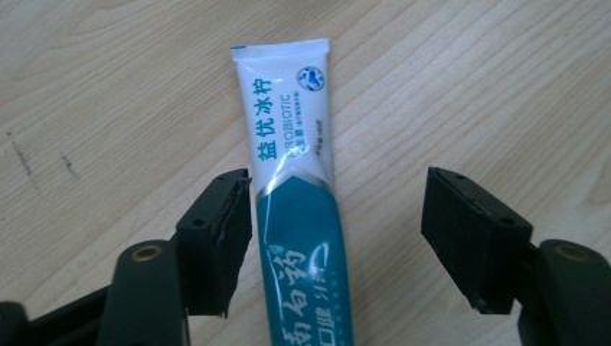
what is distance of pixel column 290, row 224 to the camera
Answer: Approx. 129 mm.
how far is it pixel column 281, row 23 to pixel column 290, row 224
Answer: Approx. 105 mm.
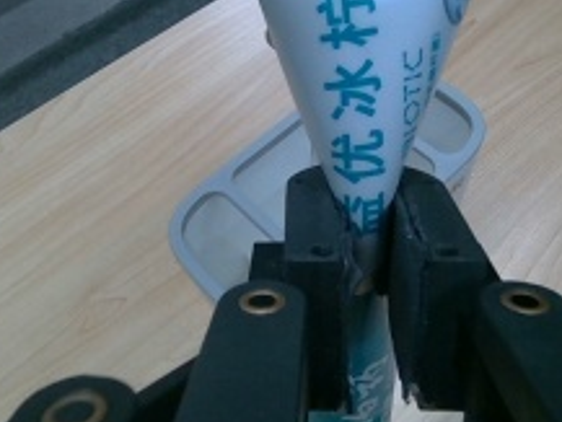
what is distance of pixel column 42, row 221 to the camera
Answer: Approx. 389 mm.
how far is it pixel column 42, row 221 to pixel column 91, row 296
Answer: Approx. 72 mm.
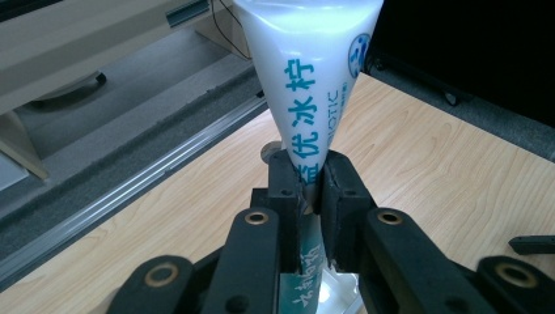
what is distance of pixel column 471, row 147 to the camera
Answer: Approx. 417 mm.
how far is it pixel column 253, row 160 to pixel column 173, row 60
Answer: Approx. 1539 mm.
